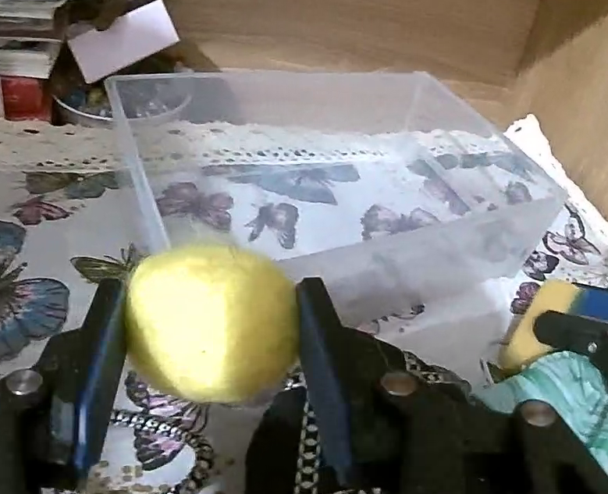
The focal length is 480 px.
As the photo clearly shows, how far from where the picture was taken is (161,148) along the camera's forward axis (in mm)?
320

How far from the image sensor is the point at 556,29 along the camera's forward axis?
46.2 cm

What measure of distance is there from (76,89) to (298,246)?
183mm

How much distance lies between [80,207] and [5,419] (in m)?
0.220

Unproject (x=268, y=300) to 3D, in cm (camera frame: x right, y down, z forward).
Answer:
(-0.8, 1.2, 11.0)

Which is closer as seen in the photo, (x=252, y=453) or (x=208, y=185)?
(x=252, y=453)

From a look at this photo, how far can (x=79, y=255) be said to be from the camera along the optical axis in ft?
0.784

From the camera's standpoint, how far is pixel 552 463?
63 mm

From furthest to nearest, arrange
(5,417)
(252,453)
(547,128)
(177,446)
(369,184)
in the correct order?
1. (547,128)
2. (369,184)
3. (177,446)
4. (252,453)
5. (5,417)

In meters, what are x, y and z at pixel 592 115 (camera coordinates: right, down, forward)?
(0.323, -0.125, 0.443)

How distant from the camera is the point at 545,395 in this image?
0.200 m

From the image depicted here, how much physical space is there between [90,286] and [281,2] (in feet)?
0.959

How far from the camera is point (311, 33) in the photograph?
1.349ft

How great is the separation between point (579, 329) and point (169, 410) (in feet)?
0.677

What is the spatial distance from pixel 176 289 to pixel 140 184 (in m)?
0.105

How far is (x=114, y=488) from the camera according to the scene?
0.163m

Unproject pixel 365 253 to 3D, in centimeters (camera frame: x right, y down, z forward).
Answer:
(2.6, 0.3, 20.3)

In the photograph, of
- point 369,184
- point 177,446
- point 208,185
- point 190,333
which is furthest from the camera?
point 369,184

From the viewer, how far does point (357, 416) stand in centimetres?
7.6

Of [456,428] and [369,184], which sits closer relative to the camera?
[456,428]

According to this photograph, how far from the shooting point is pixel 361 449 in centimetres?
7.1

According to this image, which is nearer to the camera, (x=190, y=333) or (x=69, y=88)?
(x=190, y=333)

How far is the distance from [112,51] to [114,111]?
8.6cm
